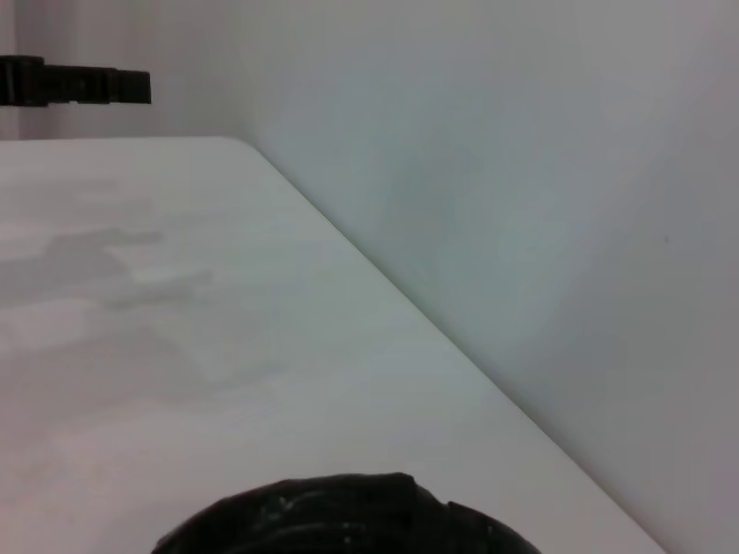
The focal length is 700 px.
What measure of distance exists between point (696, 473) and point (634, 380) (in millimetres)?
61

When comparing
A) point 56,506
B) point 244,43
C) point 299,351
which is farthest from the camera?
point 244,43

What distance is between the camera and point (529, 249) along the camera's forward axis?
1.527 ft

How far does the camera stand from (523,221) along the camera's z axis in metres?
0.465

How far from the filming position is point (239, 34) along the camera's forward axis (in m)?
0.696

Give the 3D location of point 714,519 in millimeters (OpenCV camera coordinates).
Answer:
(191, 137, 399)

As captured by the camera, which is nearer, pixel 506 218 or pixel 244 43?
pixel 506 218

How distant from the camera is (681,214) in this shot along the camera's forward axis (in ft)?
1.255

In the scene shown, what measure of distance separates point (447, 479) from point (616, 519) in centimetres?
10.6

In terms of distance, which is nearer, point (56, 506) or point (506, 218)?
point (56, 506)

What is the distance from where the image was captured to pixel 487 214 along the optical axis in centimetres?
48.9

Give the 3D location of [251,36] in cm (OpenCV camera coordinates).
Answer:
(-12.2, -23.5, 68.2)

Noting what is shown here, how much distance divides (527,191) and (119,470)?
29.4cm

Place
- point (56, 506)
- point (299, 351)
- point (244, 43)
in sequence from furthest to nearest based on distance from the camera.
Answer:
point (244, 43) > point (299, 351) > point (56, 506)

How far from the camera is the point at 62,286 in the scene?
46.3cm

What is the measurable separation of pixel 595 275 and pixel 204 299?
26.2cm

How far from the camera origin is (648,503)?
1.413 feet

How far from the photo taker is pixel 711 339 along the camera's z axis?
0.382 meters

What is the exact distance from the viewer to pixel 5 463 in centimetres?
34.5

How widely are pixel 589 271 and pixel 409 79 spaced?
7.98 inches

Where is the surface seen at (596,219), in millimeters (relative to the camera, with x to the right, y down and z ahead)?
(132, -35, 423)

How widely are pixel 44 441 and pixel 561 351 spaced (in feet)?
1.017

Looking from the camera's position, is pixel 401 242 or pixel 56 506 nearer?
pixel 56 506
